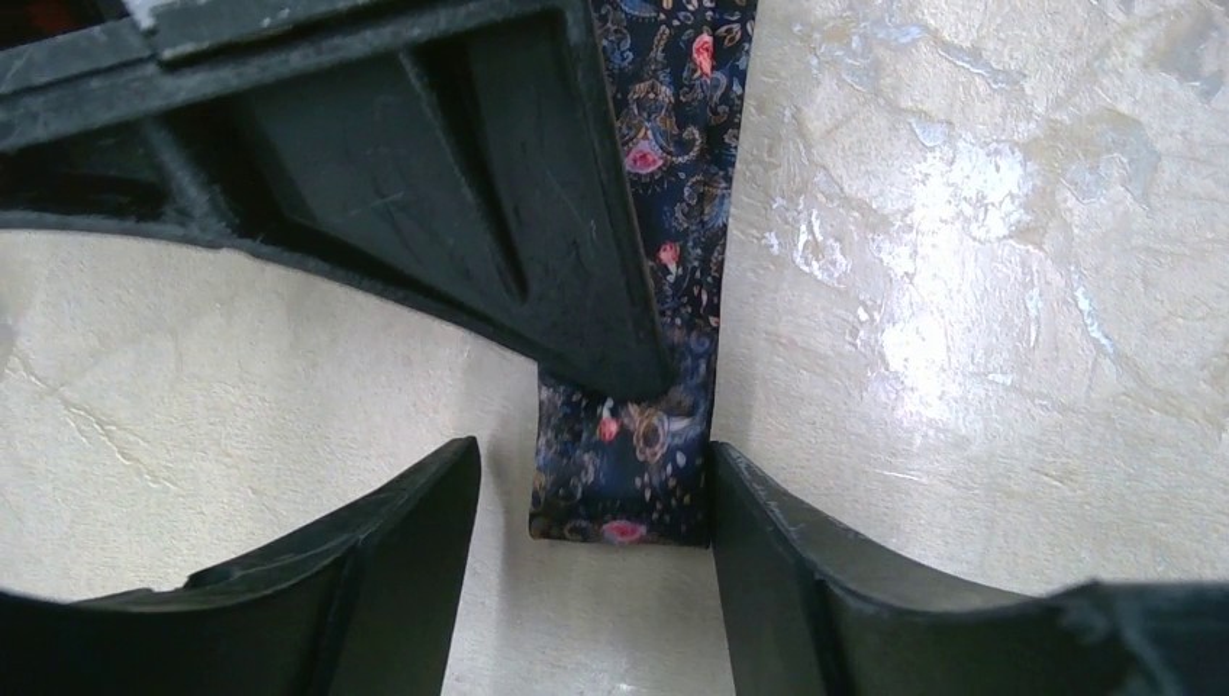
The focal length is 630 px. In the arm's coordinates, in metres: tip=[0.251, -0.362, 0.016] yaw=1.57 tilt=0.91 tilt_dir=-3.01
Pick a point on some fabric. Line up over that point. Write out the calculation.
Fabric: pixel (621, 482)
Where the gripper would land: (591, 453)
Offset right in the image ≈ 0.009 m
Offset up in the image ≈ -0.005 m
Image right, in the arm's axes = (cos(yaw), sin(yaw)) = (cos(1.57), sin(1.57)) = (0.001, 1.000)
Image up, in the arm's axes = (-sin(yaw), cos(yaw)) = (-1.000, 0.001)
Move = offset right * image right + offset up * image up = 0.009 * (0.001, 1.000) + (-0.005) * (-1.000, 0.001) = (0.005, 0.009) m
Goal = tip + move = (0.251, -0.362) + (0.005, 0.009) = (0.256, -0.353) m
Length of the move = sqrt(0.005^2 + 0.009^2) = 0.010 m
Lined up before the move (within 0.02 m)? 0.010 < 0.02, so yes
